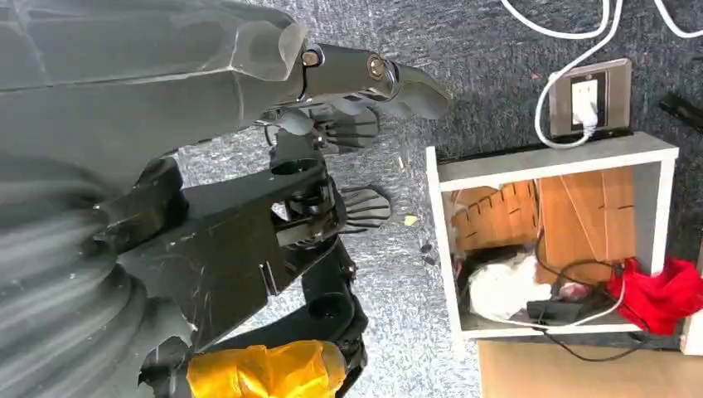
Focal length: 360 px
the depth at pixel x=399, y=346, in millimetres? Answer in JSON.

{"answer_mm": 1099}

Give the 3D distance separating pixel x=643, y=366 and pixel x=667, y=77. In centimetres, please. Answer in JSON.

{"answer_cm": 66.6}

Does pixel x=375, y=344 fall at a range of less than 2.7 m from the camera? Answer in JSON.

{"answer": true}

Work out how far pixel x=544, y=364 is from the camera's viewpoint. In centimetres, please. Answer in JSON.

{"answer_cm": 89.7}

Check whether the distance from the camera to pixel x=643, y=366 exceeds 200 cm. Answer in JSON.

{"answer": false}

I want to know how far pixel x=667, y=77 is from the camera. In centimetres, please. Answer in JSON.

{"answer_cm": 67.0}

